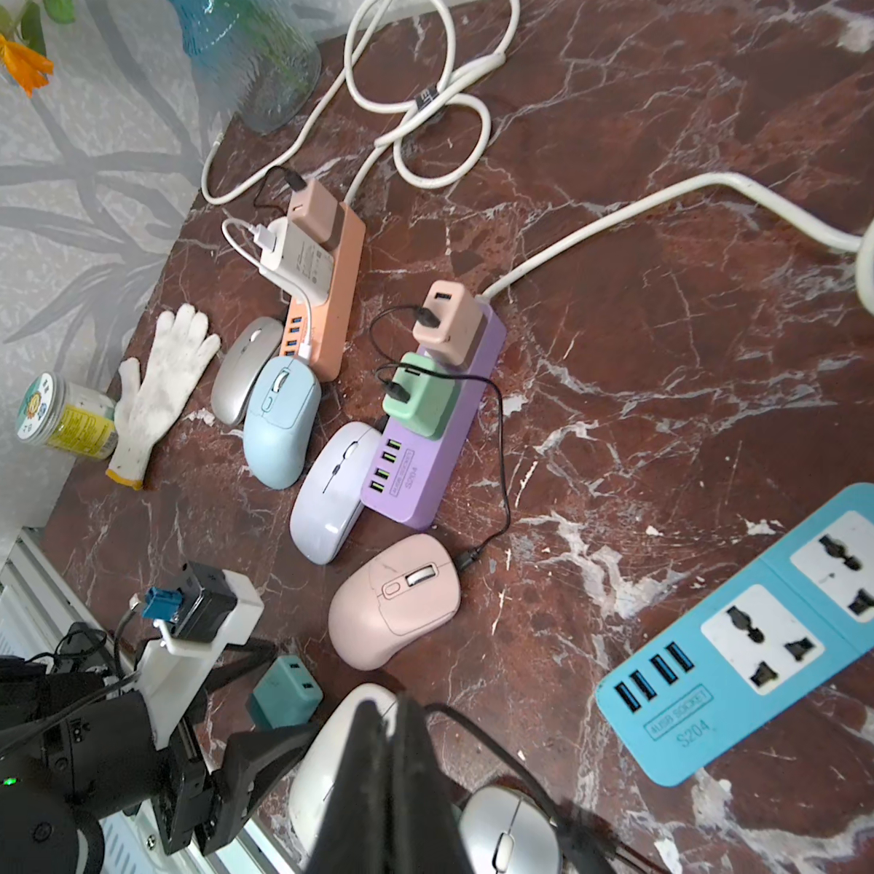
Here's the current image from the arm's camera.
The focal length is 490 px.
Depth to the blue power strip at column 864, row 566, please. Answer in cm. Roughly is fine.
Around 21 centimeters
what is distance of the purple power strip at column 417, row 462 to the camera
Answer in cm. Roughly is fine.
Around 35 centimeters
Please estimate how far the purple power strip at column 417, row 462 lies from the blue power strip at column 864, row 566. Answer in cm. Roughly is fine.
Around 23 centimeters
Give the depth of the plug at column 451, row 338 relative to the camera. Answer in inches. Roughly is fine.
Around 12 inches
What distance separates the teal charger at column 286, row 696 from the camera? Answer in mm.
Around 353 millimeters
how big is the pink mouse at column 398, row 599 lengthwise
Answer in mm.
Around 98 millimeters
